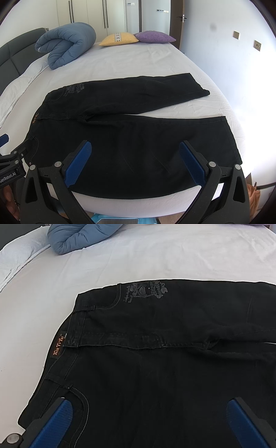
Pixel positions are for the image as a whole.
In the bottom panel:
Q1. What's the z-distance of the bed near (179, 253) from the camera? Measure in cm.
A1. I'd estimate 58.1cm.

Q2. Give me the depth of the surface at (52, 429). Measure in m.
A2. Somewhere near 0.086m.

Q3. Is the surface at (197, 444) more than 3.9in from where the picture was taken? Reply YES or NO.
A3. YES

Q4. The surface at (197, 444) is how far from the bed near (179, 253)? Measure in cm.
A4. Around 57.0cm.

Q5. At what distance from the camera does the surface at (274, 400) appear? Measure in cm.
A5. That's 20.1cm.

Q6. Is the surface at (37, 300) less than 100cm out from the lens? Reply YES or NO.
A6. YES

